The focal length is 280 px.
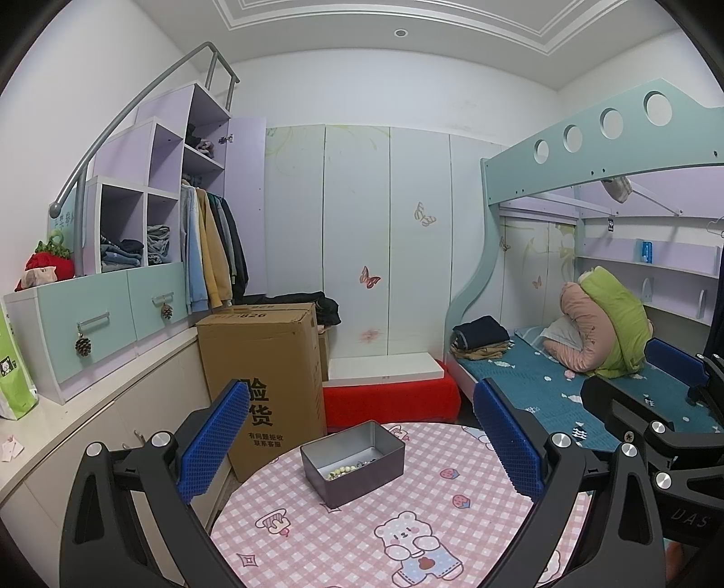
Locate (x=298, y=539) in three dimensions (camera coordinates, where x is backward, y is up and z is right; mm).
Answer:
(-270, -319, -88)

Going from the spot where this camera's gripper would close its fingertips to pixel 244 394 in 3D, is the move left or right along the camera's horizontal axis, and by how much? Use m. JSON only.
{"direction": "left", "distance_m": 0.051}

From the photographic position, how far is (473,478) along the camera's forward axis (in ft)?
1.224

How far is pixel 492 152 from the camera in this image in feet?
5.207

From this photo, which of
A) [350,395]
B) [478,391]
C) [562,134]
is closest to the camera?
[478,391]

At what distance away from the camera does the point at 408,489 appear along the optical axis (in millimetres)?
370

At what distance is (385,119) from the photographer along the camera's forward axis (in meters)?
1.517

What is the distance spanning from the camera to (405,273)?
1.705 metres

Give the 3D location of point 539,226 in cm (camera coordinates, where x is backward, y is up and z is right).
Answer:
(-168.8, 55.6, 127.3)

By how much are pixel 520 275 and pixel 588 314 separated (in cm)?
63.5

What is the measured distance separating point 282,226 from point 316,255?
0.274 metres

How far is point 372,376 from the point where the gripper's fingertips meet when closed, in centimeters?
139.8

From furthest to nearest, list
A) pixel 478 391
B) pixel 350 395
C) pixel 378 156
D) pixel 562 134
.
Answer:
pixel 378 156 > pixel 350 395 > pixel 562 134 > pixel 478 391

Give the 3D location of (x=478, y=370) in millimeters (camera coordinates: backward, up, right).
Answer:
(-1385, -359, 614)

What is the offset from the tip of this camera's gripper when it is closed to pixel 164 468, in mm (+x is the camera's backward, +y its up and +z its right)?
(78, -11, -55)

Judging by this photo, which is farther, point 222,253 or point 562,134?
point 222,253

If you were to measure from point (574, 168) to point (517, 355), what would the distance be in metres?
1.129

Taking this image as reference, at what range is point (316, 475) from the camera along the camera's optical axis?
0.345 meters

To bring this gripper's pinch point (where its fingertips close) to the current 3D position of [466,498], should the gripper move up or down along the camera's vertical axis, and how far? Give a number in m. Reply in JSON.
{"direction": "down", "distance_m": 0.264}

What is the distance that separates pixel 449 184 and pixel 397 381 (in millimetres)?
1246

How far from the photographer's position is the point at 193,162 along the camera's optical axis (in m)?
1.143

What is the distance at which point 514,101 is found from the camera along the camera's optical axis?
152.6 cm

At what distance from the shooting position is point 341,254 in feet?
5.428

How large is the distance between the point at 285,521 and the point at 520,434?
15.32 inches

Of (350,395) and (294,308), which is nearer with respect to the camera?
(294,308)

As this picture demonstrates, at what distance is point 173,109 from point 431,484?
1.676 meters

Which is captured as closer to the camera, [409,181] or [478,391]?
[478,391]
